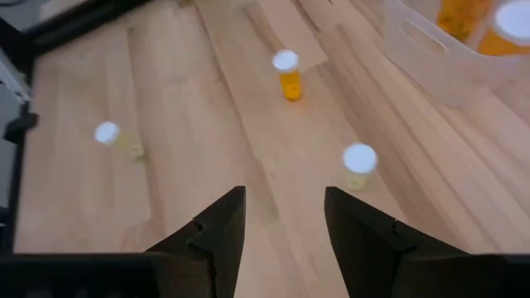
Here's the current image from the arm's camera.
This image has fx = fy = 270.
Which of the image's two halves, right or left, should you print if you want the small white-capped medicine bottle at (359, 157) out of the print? Left
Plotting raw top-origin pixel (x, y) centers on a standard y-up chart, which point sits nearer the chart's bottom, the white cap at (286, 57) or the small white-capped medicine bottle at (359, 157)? The white cap
